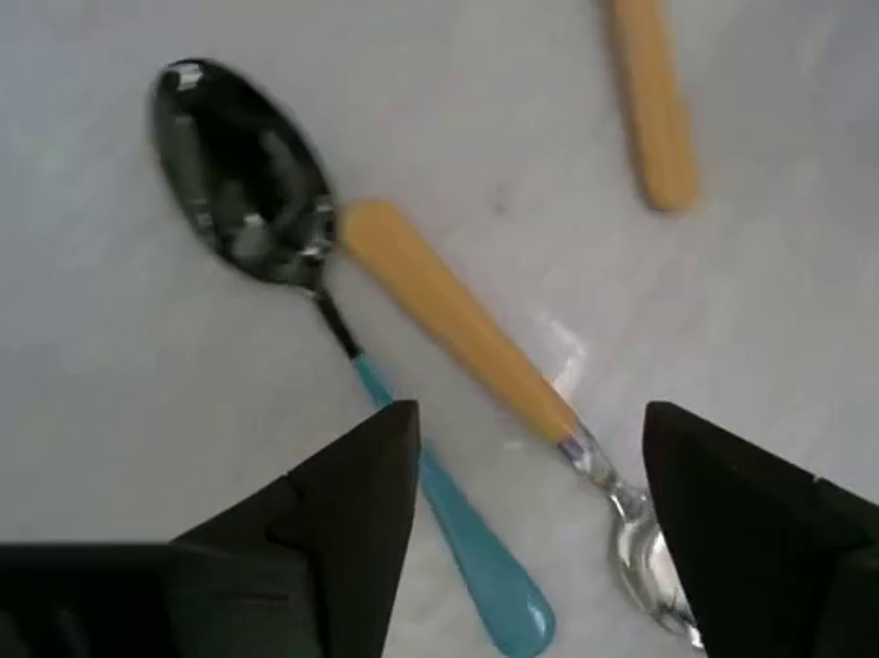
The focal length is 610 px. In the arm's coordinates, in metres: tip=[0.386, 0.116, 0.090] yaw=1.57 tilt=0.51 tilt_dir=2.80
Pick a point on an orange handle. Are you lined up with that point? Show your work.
Orange handle: pixel (459, 341)
Where the gripper would land: (458, 414)
Gap right in the picture ≈ -0.001 m
Gap up in the picture ≈ 0.023 m
Picture right, in the arm's axes = (cos(yaw), sin(yaw)) = (cos(1.57), sin(1.57)) = (0.001, 1.000)
Picture up, in the arm's axes = (-sin(yaw), cos(yaw)) = (-1.000, 0.001)
Move = gap right · picture right + gap up · picture up = -0.001 · (0.001, 1.000) + 0.023 · (-1.000, 0.001) = (-0.023, -0.001) m
New position = tip + move = (0.386, 0.116) + (-0.023, -0.001) = (0.363, 0.115) m
Distance to move = √((-0.023)² + (-0.001)²) = 0.023 m
Lined up (within 0.02 m)? 0.023 ≥ 0.02, so no
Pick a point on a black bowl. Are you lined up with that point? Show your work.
Black bowl: pixel (244, 172)
Where the gripper would land: (458, 414)
Gap right in the picture ≈ -0.065 m
Gap up in the picture ≈ 0.067 m
Picture right, in the arm's axes = (cos(yaw), sin(yaw)) = (cos(1.57), sin(1.57)) = (0.001, 1.000)
Picture up, in the arm's axes = (-sin(yaw), cos(yaw)) = (-1.000, 0.001)
Move = gap right · picture right + gap up · picture up = -0.065 · (0.001, 1.000) + 0.067 · (-1.000, 0.001) = (-0.067, -0.065) m
New position = tip + move = (0.386, 0.116) + (-0.067, -0.065) = (0.319, 0.051) m
Distance to move = √((-0.067)² + (-0.065)²) = 0.093 m
Lined up (within 0.02 m)? 0.093 ≥ 0.02, so no
